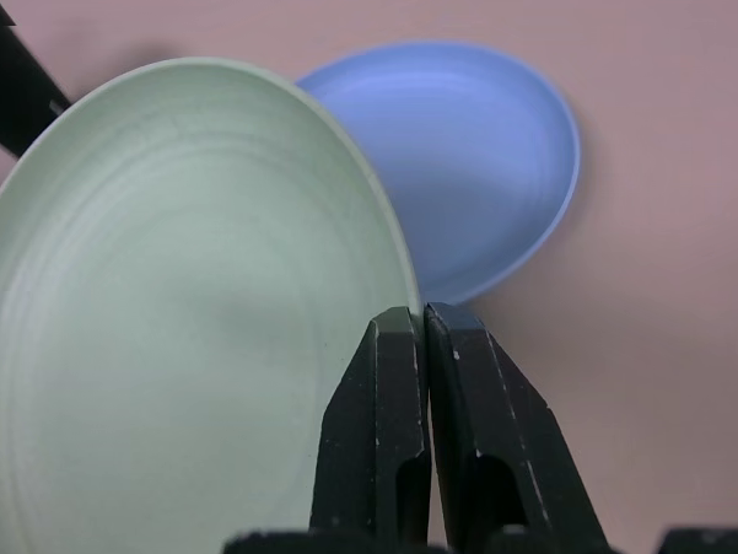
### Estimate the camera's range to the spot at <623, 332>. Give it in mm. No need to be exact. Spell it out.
one hundred ninety-two millimetres

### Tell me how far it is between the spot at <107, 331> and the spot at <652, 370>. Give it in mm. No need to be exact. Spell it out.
one hundred ninety-nine millimetres

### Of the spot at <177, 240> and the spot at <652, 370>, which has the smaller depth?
the spot at <177, 240>

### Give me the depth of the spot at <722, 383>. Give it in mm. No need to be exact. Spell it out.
one hundred seventy-eight millimetres

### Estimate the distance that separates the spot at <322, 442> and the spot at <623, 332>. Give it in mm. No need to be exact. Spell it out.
one hundred sixty-five millimetres

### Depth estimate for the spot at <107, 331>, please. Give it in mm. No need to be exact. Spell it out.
one hundred sixty-five millimetres

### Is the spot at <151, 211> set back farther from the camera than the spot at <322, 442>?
yes

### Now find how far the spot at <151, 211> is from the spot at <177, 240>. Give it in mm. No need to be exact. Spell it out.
sixteen millimetres

